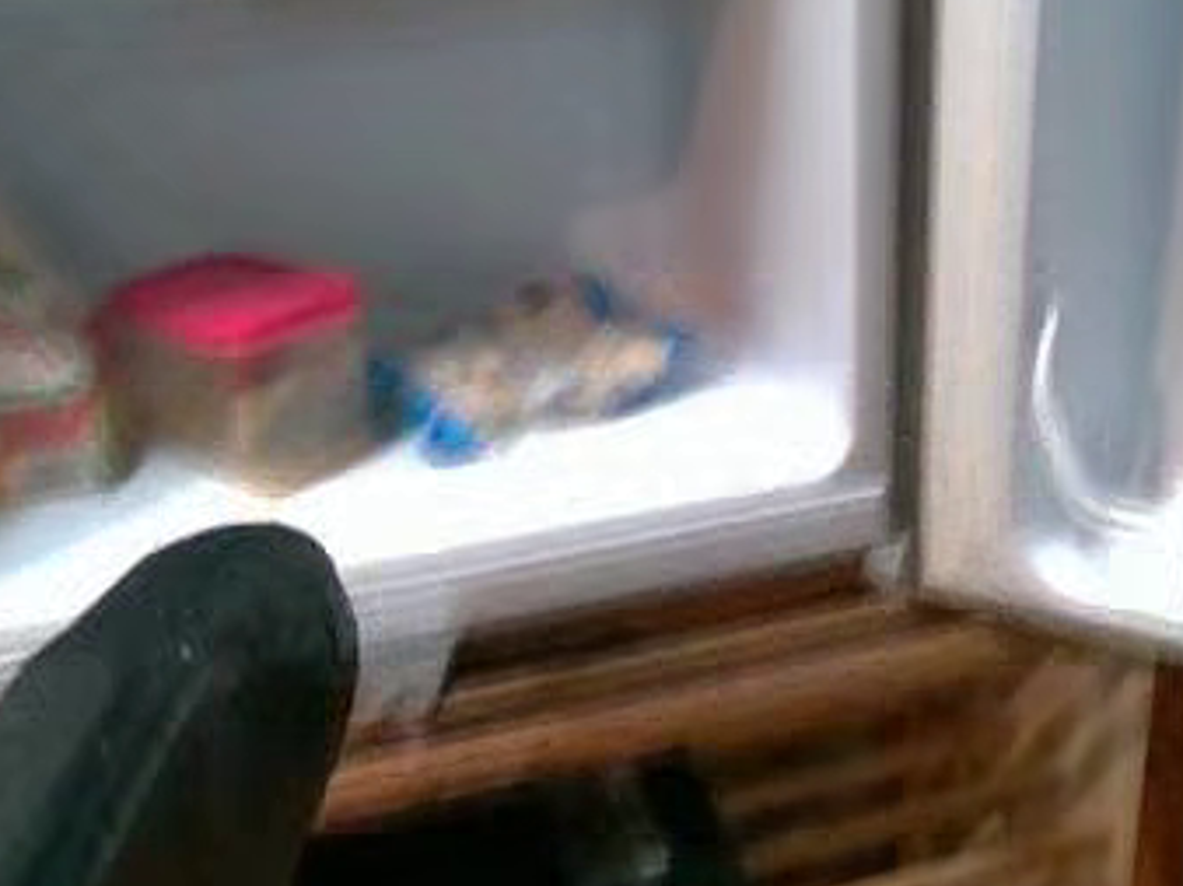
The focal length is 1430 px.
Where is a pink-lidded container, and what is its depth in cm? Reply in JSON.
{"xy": [236, 351], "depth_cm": 49.5}
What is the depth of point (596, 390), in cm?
55.9
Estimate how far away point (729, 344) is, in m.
0.603
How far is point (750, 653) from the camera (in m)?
0.484
